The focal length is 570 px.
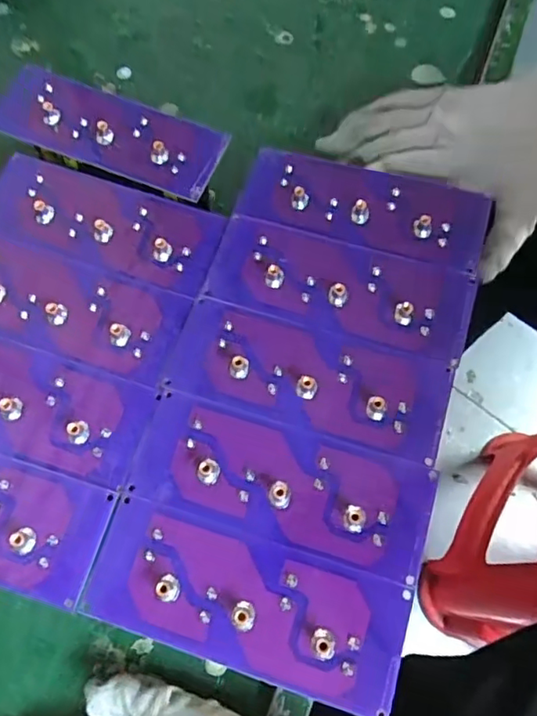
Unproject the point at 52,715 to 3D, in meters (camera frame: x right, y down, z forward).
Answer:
(-0.107, 0.177, 0.277)

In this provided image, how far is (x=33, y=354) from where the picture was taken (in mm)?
288

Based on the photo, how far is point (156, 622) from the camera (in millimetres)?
244

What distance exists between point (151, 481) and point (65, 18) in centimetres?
38.4

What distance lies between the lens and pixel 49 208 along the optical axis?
0.319 meters

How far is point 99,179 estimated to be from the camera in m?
0.327

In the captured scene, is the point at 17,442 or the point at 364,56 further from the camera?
the point at 364,56

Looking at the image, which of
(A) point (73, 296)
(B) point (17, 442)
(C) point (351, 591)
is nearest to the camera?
(C) point (351, 591)

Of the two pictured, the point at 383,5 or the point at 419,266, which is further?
the point at 383,5

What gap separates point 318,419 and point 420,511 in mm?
63

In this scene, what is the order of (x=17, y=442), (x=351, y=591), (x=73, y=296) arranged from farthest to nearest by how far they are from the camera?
(x=73, y=296)
(x=17, y=442)
(x=351, y=591)

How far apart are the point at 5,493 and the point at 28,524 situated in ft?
0.060

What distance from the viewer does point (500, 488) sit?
2.901 ft

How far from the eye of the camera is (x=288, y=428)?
0.900 ft

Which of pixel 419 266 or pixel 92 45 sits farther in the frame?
pixel 92 45

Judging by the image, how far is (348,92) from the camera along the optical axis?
42.5 cm

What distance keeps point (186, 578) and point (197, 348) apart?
11.1 cm

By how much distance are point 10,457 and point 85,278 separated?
10.1 centimetres

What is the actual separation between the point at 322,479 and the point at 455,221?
0.521 feet

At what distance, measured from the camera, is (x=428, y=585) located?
2.999 ft

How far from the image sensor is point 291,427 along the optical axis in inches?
10.80

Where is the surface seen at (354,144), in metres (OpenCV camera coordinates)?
(0.056, -0.139, 0.373)

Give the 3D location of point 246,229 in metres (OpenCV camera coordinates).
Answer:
(-0.012, -0.071, 0.316)
